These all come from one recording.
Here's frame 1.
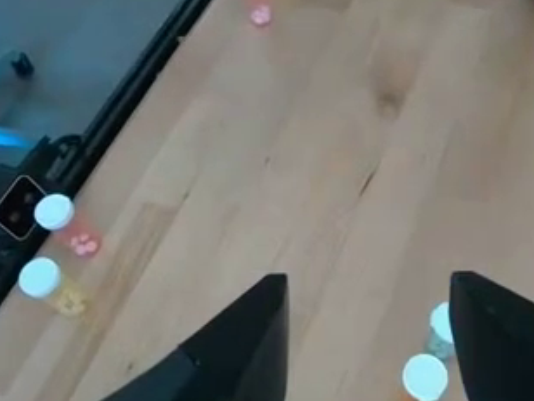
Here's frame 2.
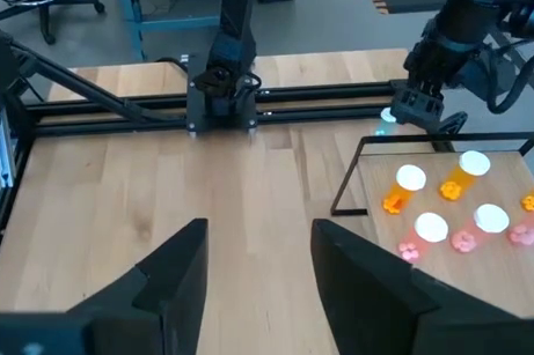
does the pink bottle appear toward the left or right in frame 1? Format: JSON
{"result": "left"}
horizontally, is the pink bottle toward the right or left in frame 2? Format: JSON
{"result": "right"}
